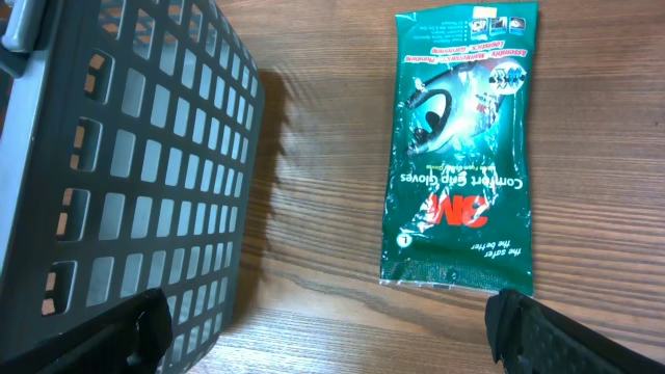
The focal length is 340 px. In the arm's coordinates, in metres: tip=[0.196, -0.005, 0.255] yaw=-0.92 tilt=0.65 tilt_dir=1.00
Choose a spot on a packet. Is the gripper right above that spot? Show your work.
Packet: pixel (458, 206)
Going straight down, the gripper lands at: (394, 257)
Error right in the image ≈ 0.063 m
Error up in the image ≈ 0.051 m
Image right, in the arm's axes = (cos(yaw), sin(yaw)) = (cos(-0.92), sin(-0.92)) = (0.606, -0.796)
Image up, in the arm's axes = (-sin(yaw), cos(yaw)) = (0.796, 0.606)
Move = error right * image right + error up * image up = 0.063 * (0.606, -0.796) + 0.051 * (0.796, 0.606) = (0.079, -0.019) m
New position = tip + move = (0.196, -0.005) + (0.079, -0.019) = (0.275, -0.024) m
Length of the move = sqrt(0.079^2 + (-0.019)^2) = 0.081 m
Lined up (within 0.02 m)? 0.081 >= 0.02, so no
